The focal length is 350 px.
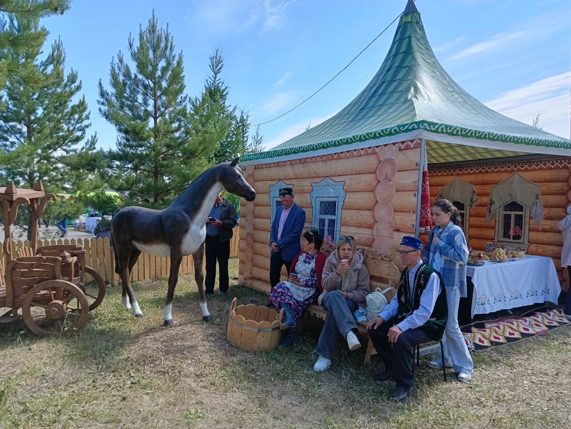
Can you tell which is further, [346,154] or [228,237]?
[228,237]

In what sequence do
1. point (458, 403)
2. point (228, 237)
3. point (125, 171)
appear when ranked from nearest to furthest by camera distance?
point (458, 403)
point (228, 237)
point (125, 171)

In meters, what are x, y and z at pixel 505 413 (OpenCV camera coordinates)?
(1.90, 1.72, 3.01)

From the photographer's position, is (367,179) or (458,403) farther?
(367,179)

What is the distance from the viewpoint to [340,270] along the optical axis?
12.8 feet

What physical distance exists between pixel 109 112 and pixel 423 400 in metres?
8.75

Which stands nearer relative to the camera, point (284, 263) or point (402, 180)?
point (402, 180)

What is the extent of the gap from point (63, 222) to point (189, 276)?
676 cm

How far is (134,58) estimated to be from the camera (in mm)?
8914

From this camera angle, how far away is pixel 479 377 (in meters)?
3.63

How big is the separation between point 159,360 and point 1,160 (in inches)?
166

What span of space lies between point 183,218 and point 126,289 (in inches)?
72.2

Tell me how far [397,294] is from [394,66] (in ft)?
14.7

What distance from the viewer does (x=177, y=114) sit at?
9.14 meters

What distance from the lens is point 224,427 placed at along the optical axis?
274 cm

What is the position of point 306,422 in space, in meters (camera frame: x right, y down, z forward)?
(0.17, 1.69, 2.84)

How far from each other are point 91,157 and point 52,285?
17.8 ft

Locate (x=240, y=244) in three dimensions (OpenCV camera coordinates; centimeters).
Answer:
(-98, 65, 762)

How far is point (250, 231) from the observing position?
7.34 m

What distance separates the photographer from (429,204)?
3975mm

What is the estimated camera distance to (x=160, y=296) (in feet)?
21.9

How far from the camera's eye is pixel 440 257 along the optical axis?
364 cm

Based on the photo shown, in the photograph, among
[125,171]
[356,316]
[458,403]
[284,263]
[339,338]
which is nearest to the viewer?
[458,403]
